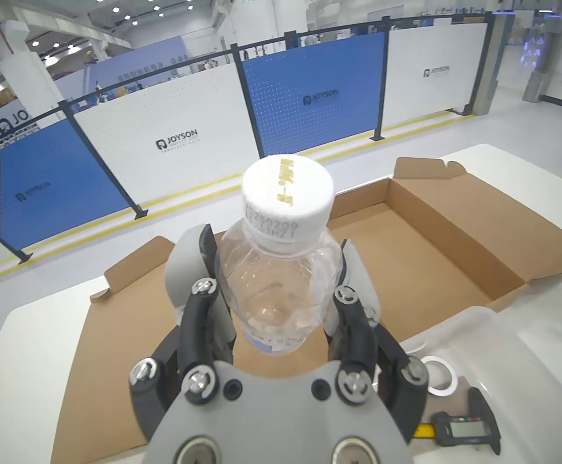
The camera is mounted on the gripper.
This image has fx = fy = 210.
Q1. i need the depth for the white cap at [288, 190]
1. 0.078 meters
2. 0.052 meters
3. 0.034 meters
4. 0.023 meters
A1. 1

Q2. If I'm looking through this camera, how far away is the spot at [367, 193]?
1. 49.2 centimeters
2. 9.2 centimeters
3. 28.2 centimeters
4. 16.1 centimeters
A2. 1

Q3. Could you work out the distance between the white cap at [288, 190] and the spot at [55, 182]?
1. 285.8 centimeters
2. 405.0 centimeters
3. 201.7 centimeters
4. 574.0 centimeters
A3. 1

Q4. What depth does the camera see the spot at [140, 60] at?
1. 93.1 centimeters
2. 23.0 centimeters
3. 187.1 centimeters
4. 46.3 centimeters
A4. 3

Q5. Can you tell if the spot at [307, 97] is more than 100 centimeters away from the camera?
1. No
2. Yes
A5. 2

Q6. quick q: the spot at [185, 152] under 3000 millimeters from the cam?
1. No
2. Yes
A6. 2

